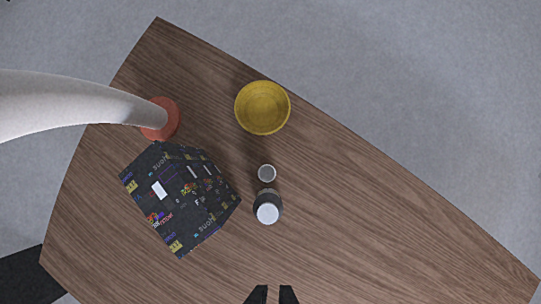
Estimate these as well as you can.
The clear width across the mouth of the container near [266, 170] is 2.9 centimeters.
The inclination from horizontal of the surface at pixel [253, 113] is 1°.
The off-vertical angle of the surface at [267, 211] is 90°.
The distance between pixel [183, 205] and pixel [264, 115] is 27.4 centimeters.
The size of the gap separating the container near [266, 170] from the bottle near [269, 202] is 1.1 centimeters.
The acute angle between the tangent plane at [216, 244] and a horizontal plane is 0°.
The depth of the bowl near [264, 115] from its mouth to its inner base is 3.8 centimeters.
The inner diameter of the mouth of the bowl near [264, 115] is 9.4 centimeters.
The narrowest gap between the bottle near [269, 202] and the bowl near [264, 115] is 9.6 centimeters.
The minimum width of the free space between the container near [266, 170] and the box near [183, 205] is 5.4 centimeters.
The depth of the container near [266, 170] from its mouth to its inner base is 2.3 centimeters.
